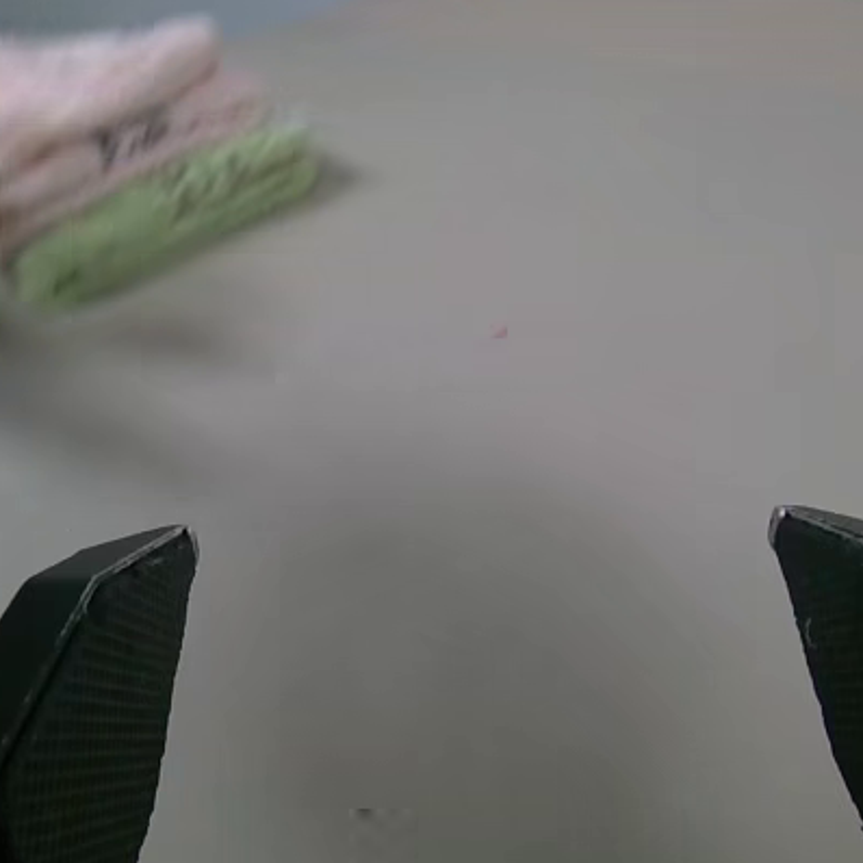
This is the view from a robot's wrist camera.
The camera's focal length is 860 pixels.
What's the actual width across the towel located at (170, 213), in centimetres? I'd say 3.9 cm.
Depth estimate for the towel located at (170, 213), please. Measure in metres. 0.421 m from the camera.
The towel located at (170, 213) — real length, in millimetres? My estimate is 166 mm.
